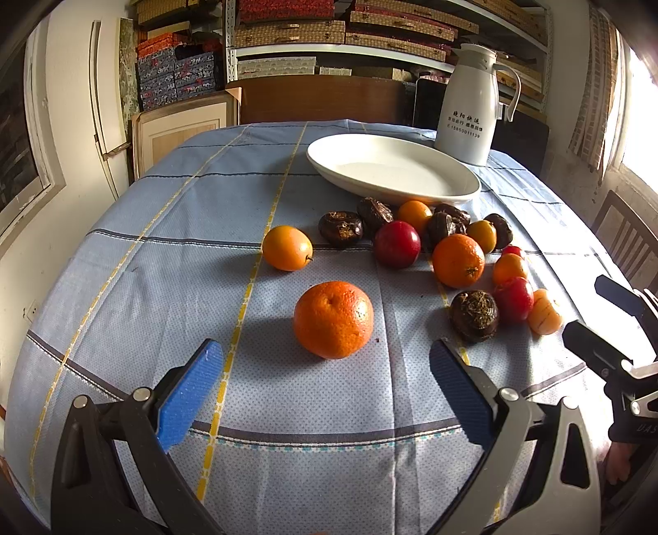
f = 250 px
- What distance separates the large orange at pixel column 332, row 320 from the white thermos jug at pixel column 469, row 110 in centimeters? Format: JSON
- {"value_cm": 55.2}
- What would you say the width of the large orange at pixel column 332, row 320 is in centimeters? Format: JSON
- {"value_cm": 4.5}
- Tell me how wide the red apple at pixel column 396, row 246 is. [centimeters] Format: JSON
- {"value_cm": 3.9}
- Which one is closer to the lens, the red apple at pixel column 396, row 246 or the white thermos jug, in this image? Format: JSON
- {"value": "red apple"}
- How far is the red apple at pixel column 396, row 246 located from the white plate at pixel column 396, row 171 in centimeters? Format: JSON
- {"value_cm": 22.4}
